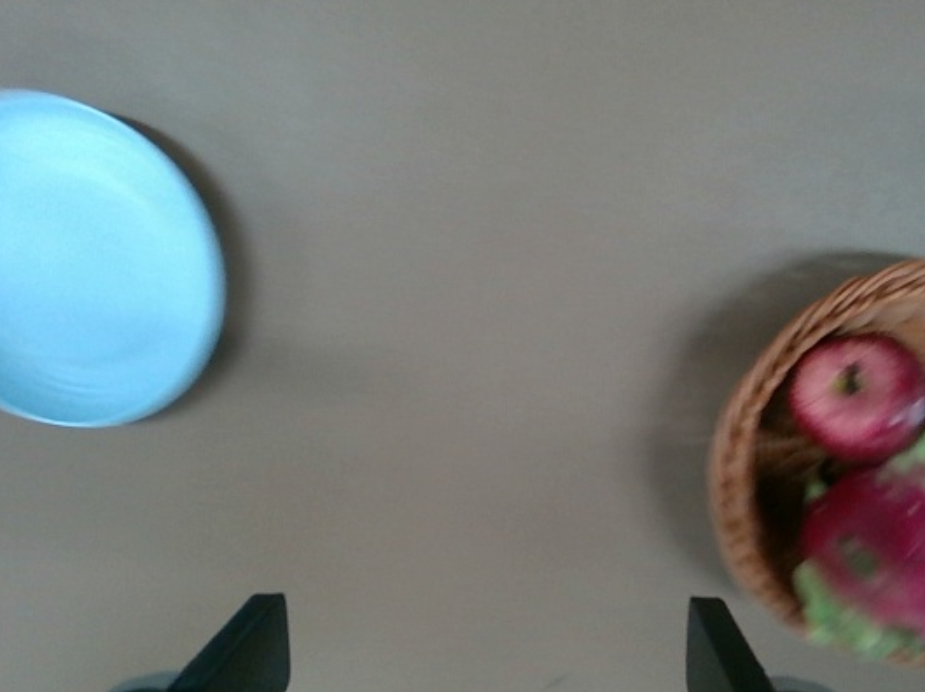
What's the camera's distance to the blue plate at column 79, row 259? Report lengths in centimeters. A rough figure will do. Its depth is about 42 cm.
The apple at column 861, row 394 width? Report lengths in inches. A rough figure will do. Best guess: 3 in.
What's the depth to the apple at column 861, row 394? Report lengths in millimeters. I'd estimate 357 mm.
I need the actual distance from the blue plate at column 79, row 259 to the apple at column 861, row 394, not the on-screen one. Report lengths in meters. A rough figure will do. Looks like 0.47 m.
